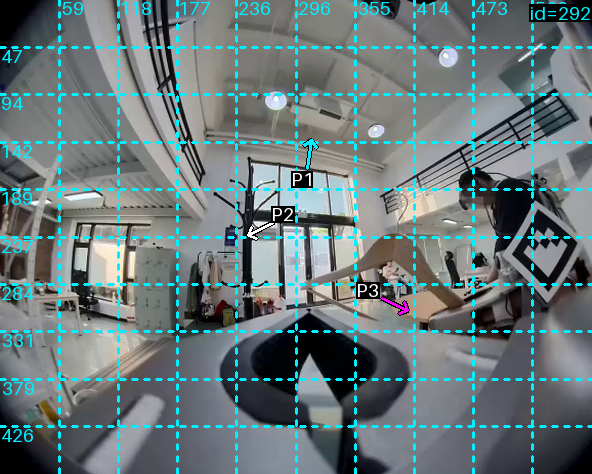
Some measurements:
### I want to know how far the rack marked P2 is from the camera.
The depth is 0.79 meters.

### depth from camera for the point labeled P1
It's roughly 4.20 meters from the lens.

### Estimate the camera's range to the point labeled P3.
I'd say 0.87 meters.

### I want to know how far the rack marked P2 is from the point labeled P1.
4.55 meters or so.

